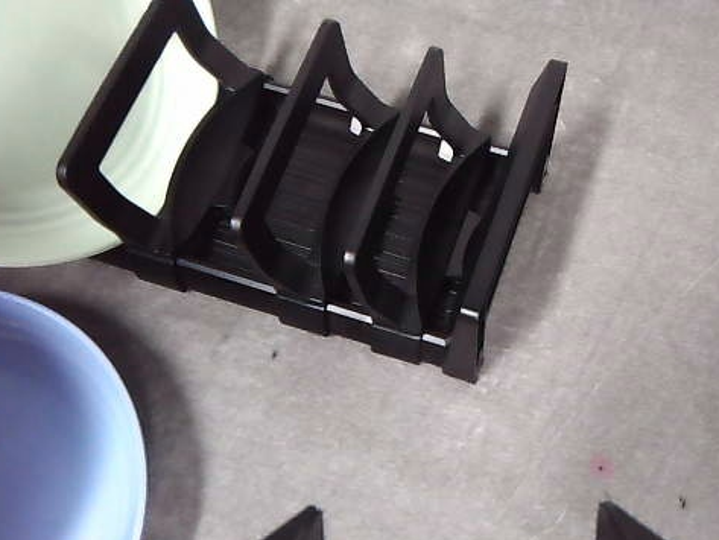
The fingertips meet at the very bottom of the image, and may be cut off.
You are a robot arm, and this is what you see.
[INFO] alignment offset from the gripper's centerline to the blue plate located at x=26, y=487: 186 millimetres left, 85 millimetres down
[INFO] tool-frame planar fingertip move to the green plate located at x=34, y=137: 199 millimetres left, 54 millimetres up
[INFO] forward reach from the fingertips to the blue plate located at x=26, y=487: 154 millimetres
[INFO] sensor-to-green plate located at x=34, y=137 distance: 324 millimetres
